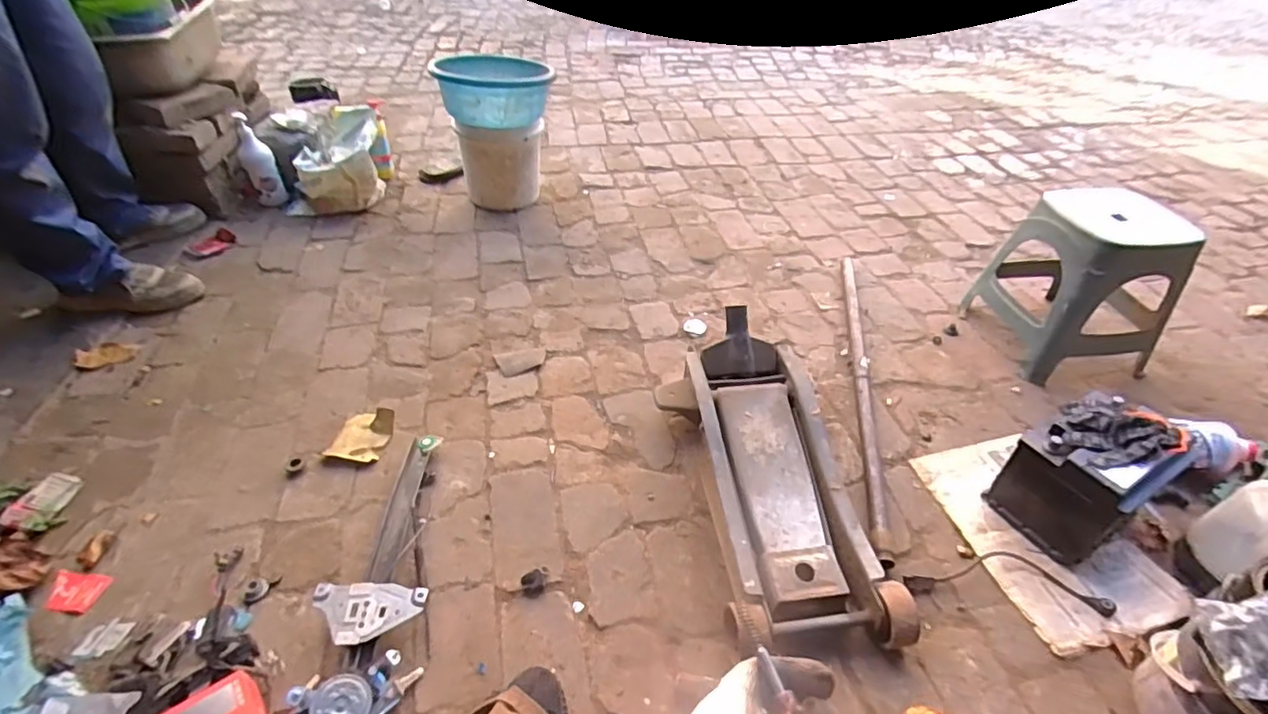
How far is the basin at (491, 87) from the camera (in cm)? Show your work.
Edges: (427, 70), (555, 75)
True size ≈ 36.4 cm
Apparent size = √((555 − 427)² + (75 − 70)²) = 128 px
Focal length ≈ 590 px
Depth = focal length × true size / apparent size = 590 × 36.4 / 128 = 167.8 cm
